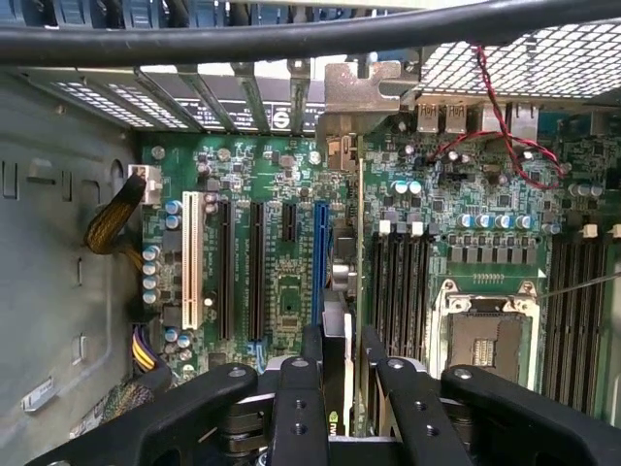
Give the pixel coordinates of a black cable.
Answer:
(290, 38)

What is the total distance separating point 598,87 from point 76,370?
30.6cm

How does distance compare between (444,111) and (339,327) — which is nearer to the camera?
(339,327)

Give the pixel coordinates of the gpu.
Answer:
[346, 292]

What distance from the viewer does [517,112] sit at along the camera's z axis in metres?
0.221

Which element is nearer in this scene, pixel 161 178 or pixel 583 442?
pixel 583 442

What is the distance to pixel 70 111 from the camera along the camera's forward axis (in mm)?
176

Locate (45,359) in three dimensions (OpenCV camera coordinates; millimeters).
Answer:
(-116, 54, 165)

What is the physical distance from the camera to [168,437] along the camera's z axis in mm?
82

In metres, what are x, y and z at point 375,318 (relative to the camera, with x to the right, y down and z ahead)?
(0.043, 0.054, 0.254)

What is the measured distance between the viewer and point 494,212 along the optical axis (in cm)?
25.7

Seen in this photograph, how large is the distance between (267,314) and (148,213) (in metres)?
0.101

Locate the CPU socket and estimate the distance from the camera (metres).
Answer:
[486, 340], 0.262 metres

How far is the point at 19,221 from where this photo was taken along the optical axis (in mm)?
147

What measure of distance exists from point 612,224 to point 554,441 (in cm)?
24.4

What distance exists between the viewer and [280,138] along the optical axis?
0.813ft

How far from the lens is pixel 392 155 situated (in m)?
0.251

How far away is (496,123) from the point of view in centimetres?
22.3

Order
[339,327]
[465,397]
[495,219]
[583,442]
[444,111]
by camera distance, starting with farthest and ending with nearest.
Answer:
[495,219] → [444,111] → [339,327] → [465,397] → [583,442]

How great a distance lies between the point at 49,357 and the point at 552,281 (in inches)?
11.73
